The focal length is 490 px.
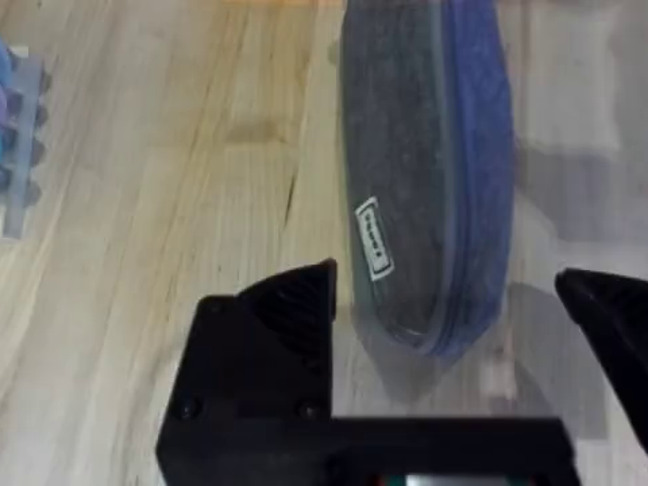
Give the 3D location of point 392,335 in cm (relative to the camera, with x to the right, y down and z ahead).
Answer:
(3.7, 5.0, 26.5)

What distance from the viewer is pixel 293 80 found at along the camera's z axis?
12.45 inches

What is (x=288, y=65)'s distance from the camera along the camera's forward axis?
0.319 meters

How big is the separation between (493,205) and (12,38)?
1.115 ft

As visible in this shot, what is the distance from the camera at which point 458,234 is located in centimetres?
18.8

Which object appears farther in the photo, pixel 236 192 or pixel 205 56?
pixel 205 56

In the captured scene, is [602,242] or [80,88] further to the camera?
[80,88]

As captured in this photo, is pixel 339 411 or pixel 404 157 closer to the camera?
pixel 404 157

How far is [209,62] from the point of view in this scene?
325 mm

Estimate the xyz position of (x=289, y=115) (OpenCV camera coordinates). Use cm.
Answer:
(-2.1, -8.0, 30.9)

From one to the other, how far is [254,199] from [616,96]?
0.748ft

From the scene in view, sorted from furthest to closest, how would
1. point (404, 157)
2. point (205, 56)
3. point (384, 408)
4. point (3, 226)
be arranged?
point (205, 56), point (3, 226), point (384, 408), point (404, 157)

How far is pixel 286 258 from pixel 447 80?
13.4 centimetres

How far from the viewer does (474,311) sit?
0.206 meters

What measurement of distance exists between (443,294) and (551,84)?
0.602 ft

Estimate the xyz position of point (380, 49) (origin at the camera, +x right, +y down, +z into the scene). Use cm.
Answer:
(2.6, -8.9, 22.6)

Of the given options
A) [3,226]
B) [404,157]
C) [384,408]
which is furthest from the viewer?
[3,226]

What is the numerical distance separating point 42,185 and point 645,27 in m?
0.390

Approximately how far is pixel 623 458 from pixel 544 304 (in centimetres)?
8.3

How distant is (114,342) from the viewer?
0.906 ft

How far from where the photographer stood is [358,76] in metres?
0.241

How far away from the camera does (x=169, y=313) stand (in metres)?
0.278

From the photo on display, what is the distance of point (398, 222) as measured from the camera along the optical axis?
8.69 inches
